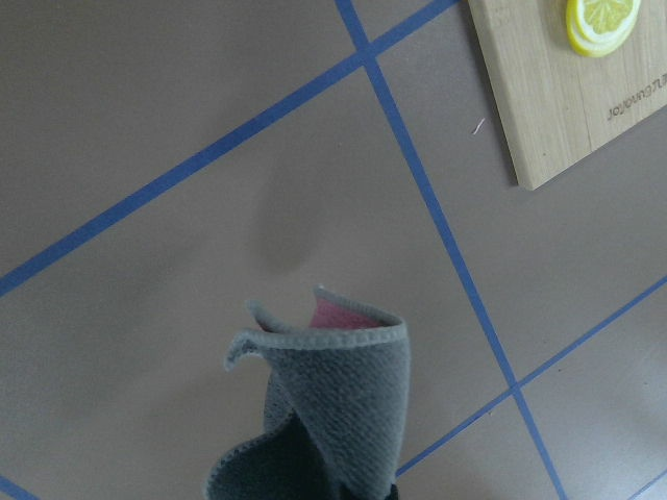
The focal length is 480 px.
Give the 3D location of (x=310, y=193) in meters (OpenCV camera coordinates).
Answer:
(-0.018, -0.044, 0.355)

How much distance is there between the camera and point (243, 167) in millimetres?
330

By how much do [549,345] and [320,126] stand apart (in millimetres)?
358

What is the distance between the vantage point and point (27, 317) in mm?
320

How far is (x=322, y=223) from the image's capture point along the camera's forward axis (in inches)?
14.51

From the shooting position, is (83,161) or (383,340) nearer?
(383,340)

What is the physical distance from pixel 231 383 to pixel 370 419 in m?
0.27

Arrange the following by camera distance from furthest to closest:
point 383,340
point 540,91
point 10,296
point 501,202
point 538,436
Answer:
1. point 538,436
2. point 501,202
3. point 540,91
4. point 10,296
5. point 383,340

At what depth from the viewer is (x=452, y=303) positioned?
1.471 feet

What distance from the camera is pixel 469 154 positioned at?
389 millimetres

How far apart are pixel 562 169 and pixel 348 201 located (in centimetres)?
18.9

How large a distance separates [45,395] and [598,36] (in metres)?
0.47

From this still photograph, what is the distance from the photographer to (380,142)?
14.09 inches

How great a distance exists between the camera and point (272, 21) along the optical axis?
0.30 meters

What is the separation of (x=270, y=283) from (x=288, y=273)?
16mm

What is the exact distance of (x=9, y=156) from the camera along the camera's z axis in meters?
0.28

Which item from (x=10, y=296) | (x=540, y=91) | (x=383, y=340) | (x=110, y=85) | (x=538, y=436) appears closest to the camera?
(x=383, y=340)

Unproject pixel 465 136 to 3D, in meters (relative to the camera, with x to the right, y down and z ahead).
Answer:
(0.103, -0.091, 0.381)

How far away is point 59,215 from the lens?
0.30 m

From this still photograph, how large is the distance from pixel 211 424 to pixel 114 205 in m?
0.20

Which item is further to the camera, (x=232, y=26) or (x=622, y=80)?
(x=622, y=80)

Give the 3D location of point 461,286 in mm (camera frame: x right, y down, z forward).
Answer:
(116, 31, 443)

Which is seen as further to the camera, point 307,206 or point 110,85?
point 307,206
